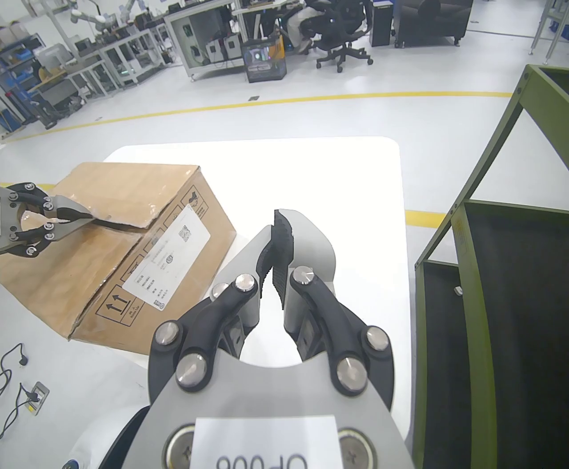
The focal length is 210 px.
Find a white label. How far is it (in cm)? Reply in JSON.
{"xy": [166, 256], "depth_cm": 28.0}
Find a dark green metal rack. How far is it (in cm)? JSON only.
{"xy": [483, 276], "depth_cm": 43.3}
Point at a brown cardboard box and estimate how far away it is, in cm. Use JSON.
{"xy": [101, 270], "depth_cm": 22.2}
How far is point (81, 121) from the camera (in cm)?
323.3
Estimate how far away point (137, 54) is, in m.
3.819
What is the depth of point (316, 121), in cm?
177.2
